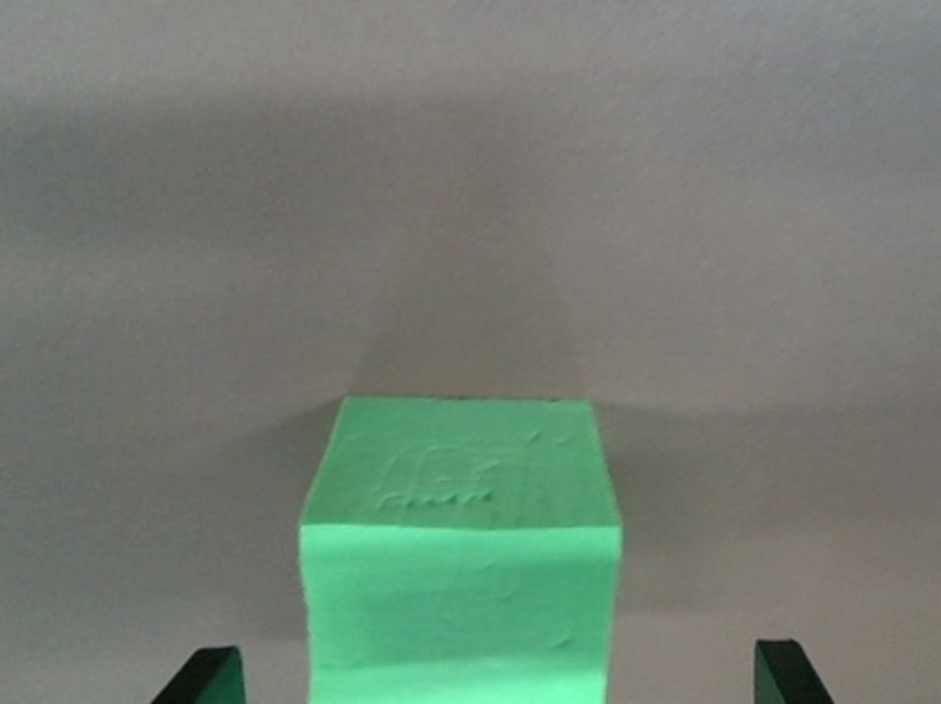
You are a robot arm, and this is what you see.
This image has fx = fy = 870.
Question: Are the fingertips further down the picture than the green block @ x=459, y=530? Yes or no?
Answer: Yes.

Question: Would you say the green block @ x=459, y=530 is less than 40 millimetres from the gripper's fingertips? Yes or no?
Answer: Yes.

